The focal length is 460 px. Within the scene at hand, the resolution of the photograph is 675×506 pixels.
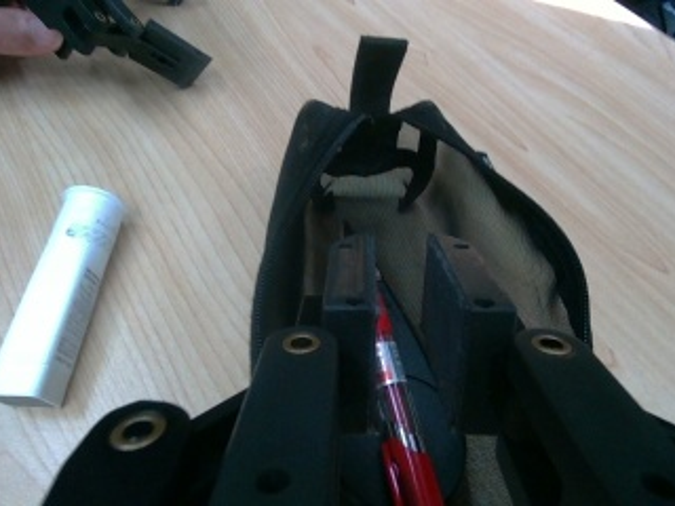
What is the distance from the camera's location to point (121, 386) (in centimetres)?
18.1

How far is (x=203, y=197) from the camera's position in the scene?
0.768 ft

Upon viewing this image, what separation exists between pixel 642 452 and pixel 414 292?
158 mm

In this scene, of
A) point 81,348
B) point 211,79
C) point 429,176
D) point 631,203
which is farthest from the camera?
point 211,79

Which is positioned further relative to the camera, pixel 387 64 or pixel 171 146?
pixel 171 146

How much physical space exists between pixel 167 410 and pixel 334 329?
2.8cm

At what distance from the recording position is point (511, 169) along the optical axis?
255 millimetres

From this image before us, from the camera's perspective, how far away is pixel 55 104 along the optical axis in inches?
10.49

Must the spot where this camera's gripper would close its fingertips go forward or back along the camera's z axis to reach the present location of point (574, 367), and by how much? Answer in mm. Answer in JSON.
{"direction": "back", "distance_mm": 47}

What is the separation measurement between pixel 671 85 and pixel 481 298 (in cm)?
33.2

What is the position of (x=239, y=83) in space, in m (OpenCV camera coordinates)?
(-0.060, -0.105, 0.284)

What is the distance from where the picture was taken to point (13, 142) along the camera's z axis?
249 millimetres

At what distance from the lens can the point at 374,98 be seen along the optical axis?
0.193 meters

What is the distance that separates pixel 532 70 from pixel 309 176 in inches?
9.22

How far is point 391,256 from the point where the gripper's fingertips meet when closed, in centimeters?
10.7

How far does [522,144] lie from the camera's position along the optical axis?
0.267 m

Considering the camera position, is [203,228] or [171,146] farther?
[171,146]

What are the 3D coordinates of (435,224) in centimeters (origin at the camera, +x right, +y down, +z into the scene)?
(4.9, -1.4, 22.9)

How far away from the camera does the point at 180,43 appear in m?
0.252

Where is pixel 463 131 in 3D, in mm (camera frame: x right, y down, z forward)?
(75, -72, 271)

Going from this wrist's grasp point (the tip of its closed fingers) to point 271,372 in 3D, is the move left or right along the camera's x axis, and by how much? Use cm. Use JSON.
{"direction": "left", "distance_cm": 2.2}

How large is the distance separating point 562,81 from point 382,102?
17.7 centimetres

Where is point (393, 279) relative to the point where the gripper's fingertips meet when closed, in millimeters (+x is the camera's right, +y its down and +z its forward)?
(13, 6, 100)

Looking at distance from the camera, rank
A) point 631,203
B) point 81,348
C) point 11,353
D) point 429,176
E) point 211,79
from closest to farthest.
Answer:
point 11,353 → point 81,348 → point 429,176 → point 631,203 → point 211,79

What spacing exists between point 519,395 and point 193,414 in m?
0.142

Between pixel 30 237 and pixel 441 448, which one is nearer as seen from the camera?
pixel 441 448

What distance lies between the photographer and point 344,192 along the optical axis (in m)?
0.236
